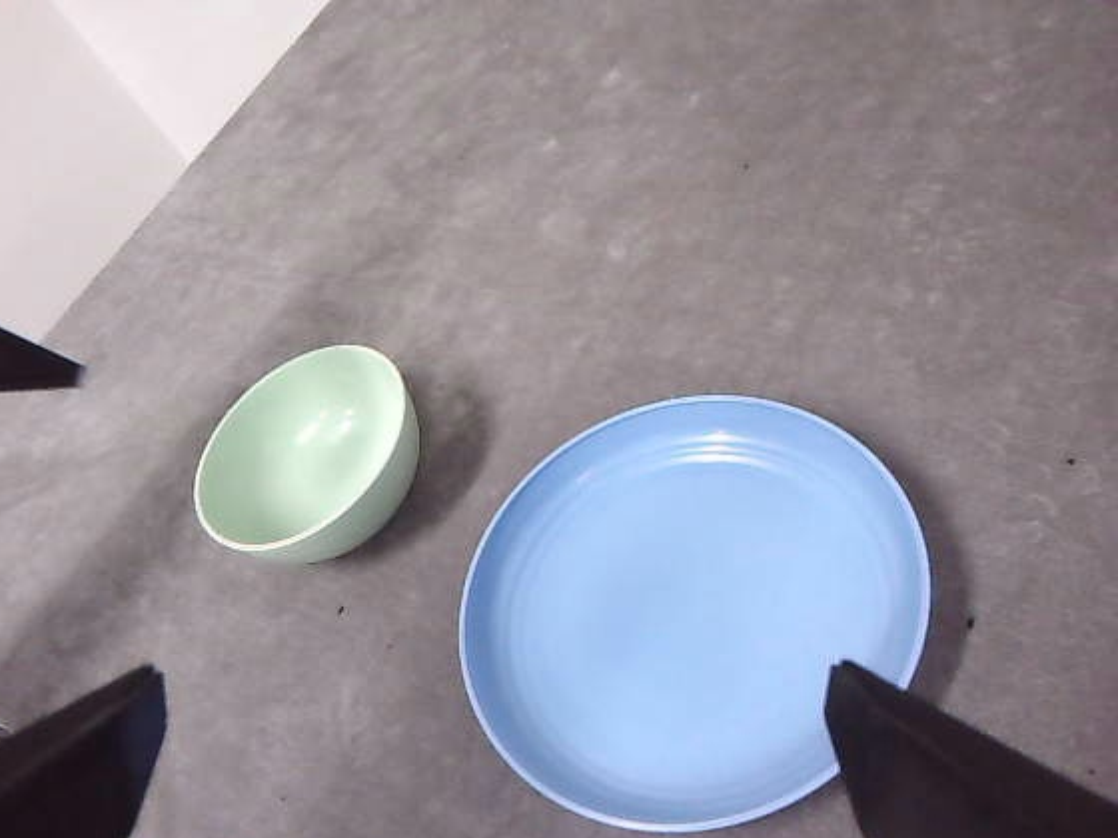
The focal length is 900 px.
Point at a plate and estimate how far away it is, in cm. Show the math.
Pixel: (695, 609)
Edge pixels: (543, 793), (839, 430)
Size in the image = sqrt((839 - 543)^2 + (793 - 430)^2) = 468 px
True size: about 19.7 cm
Depth = focal length * true size / size in the image = 900 * 19.7 / 468 = 37.9 cm
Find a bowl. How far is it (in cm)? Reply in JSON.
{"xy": [308, 453], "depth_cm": 56.6}
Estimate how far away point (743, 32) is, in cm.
61.4
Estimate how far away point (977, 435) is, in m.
0.389
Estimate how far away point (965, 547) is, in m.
0.365
